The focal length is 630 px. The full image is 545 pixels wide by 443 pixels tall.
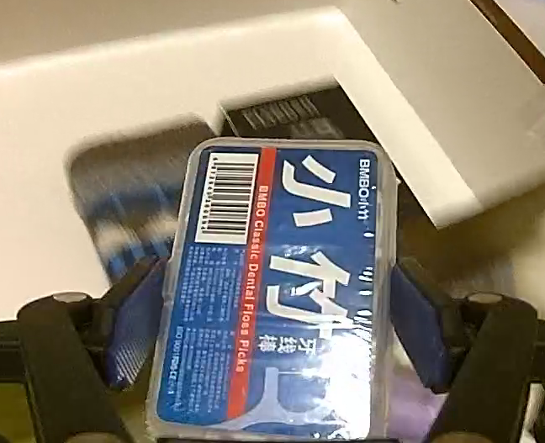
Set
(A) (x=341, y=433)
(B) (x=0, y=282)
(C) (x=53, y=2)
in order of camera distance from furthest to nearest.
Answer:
(C) (x=53, y=2), (B) (x=0, y=282), (A) (x=341, y=433)

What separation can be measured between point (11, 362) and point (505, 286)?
344 mm

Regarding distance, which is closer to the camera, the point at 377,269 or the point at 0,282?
the point at 377,269

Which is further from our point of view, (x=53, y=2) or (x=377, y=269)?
(x=53, y=2)

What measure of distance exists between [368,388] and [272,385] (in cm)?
2.0

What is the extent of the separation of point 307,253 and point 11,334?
0.073 meters

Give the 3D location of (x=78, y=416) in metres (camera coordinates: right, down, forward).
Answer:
(-0.023, 0.024, 0.071)

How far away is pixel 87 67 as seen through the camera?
399mm

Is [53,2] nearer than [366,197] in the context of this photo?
No

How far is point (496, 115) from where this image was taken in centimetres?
36.9

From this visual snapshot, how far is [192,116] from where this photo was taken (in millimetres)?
397

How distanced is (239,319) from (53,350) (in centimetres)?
5.9

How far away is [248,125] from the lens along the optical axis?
0.346 m

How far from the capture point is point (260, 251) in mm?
147

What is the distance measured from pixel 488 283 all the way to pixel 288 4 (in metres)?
0.250

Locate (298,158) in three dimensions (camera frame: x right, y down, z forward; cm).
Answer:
(0.7, -1.6, 15.8)

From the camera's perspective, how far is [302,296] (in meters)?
0.141

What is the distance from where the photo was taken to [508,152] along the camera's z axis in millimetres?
369

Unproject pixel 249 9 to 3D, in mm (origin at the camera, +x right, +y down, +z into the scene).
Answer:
(-17, -154, 439)

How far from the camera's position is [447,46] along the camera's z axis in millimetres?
390

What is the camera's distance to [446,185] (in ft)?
1.347

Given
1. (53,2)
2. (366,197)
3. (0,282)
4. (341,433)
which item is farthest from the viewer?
(53,2)

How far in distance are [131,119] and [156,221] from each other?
95 mm
